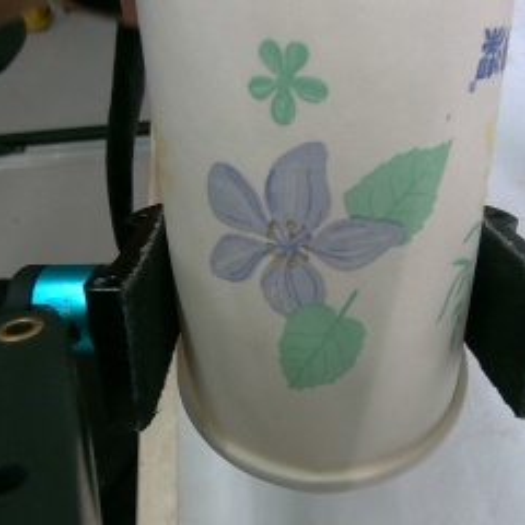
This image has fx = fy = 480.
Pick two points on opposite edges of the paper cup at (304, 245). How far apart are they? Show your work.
Physical size ≈ 5.2 cm
Opposite edges: (171, 245), (475, 245)
Apparent size = 475 − 171 = 304 px
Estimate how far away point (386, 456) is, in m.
0.090
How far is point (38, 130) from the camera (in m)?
1.469
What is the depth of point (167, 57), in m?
0.068
